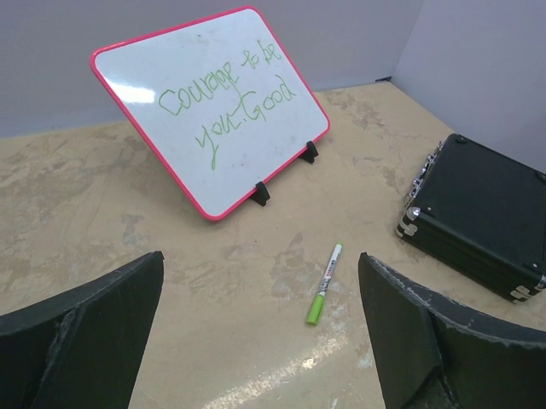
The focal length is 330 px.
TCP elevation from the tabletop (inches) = 10.6
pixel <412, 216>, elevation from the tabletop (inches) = 2.1
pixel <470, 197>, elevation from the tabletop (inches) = 2.4
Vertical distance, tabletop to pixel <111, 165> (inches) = 0.0
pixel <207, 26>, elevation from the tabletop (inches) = 6.9
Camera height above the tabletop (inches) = 15.6
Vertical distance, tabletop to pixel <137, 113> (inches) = 4.9
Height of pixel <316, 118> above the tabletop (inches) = 1.9
